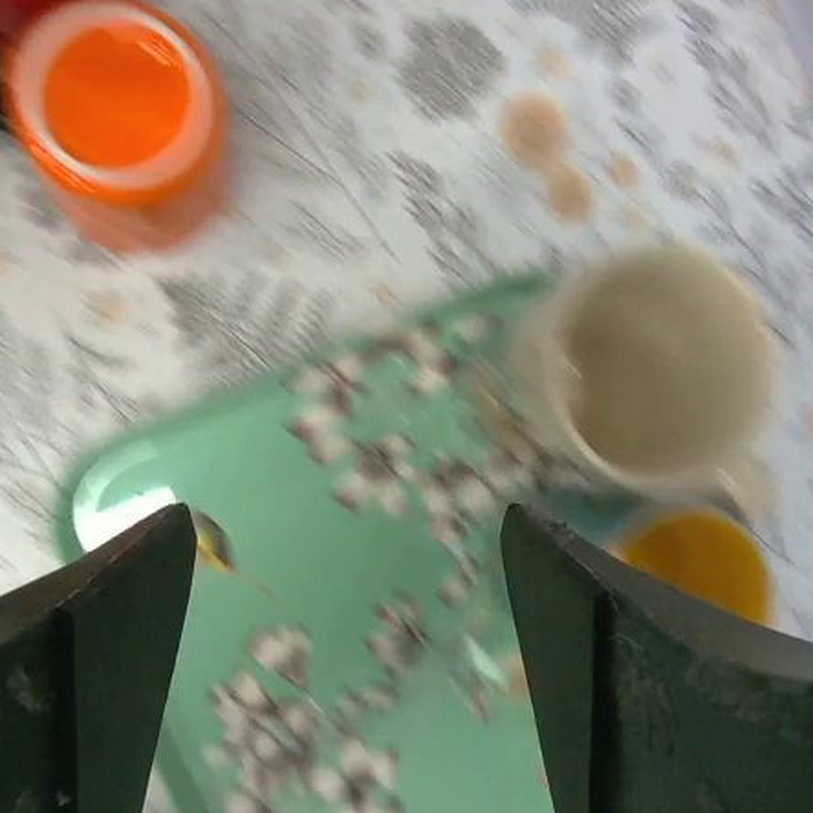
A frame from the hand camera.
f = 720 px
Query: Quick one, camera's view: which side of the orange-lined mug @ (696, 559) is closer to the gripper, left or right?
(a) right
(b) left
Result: b
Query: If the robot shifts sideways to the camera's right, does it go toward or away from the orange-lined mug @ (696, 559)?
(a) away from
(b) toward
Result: b
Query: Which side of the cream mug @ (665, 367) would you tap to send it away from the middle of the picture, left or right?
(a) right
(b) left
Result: b
